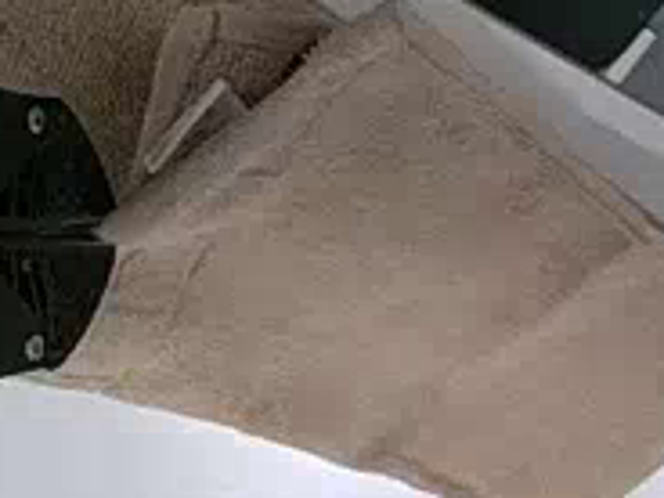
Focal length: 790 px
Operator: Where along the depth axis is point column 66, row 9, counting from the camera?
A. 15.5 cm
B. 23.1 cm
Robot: B. 23.1 cm
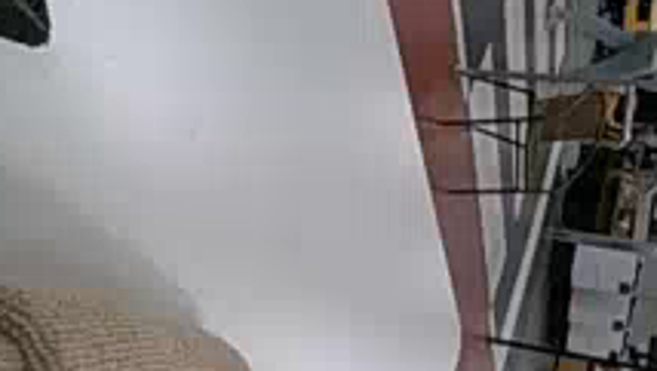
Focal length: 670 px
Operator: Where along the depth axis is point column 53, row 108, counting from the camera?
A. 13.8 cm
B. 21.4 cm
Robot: B. 21.4 cm
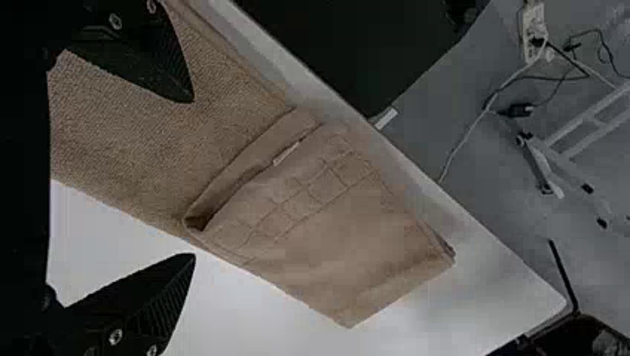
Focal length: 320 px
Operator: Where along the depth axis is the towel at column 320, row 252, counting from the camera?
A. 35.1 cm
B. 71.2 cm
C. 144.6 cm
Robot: A. 35.1 cm
